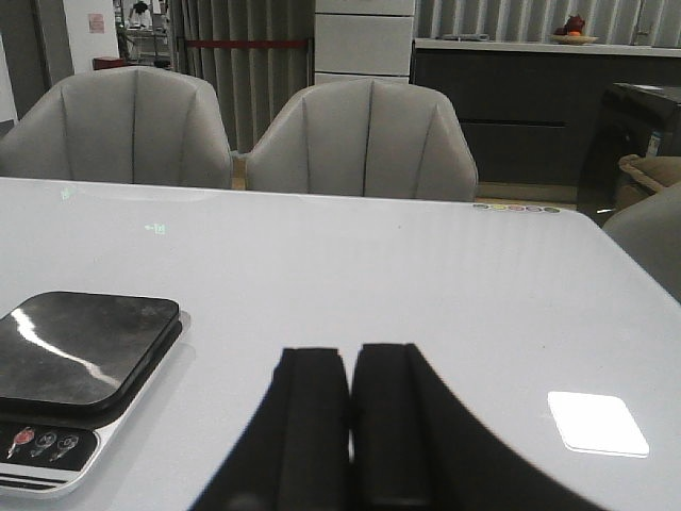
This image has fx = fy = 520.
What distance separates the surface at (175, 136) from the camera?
1164 millimeters

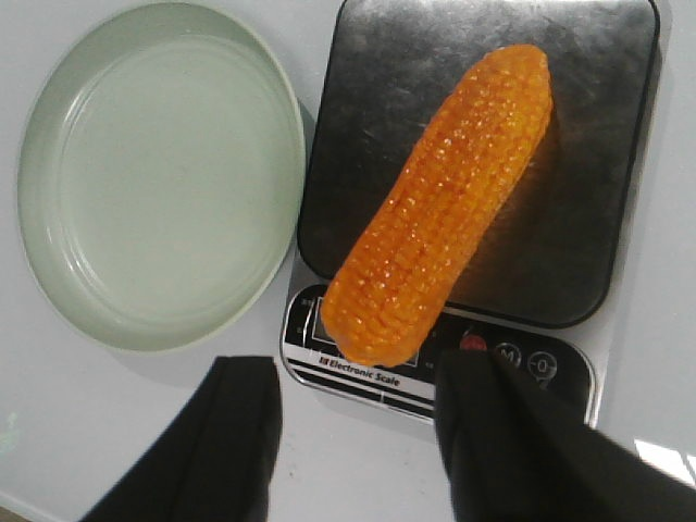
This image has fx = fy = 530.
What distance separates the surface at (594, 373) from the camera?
223 millimeters

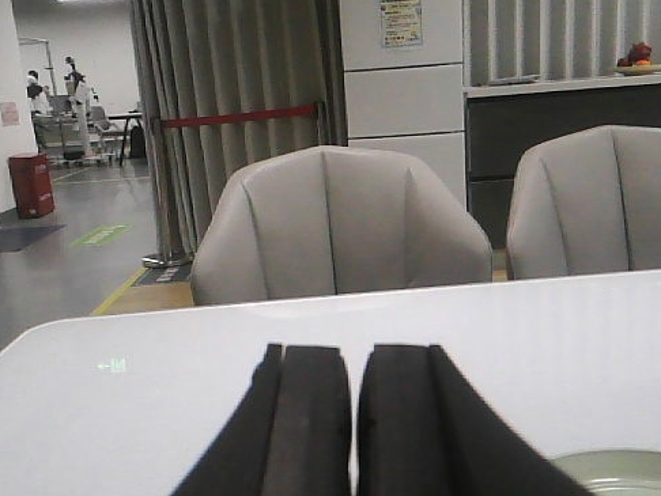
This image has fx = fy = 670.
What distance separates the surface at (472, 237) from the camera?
1087 millimeters

